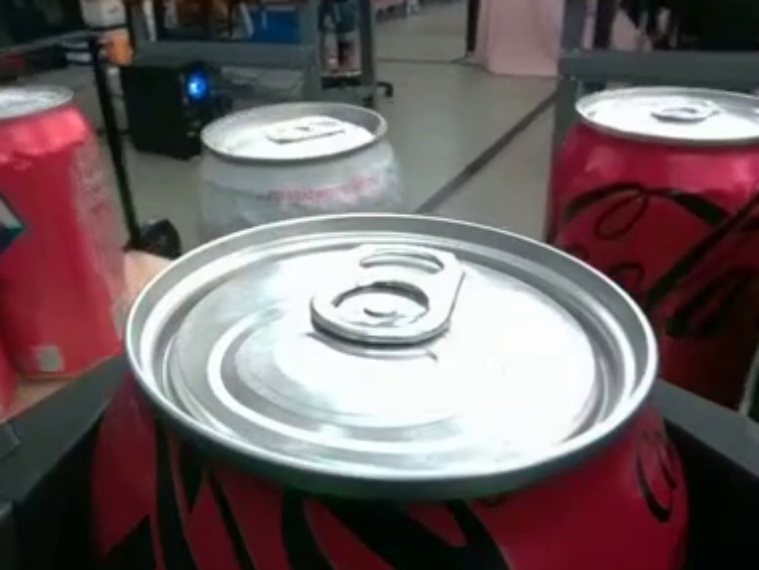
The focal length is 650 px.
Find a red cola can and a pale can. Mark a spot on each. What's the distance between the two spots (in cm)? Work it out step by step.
Red cola can: at (680, 227), depth ≈ 16.3 cm
Pale can: at (303, 161), depth ≈ 17.4 cm
Offset across the image ≈ 9.8 cm
Depth offset = 17.4 - 16.3 = 1.1 cm
Total distance = sqrt(offset across the image^2 + depth offset^2) = sqrt(9.8^2 + 1.1^2) = 9.9 cm
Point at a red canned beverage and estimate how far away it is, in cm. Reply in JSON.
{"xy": [394, 368], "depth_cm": 7.0}
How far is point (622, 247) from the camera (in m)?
0.172
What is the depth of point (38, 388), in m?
0.284
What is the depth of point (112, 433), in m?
0.072
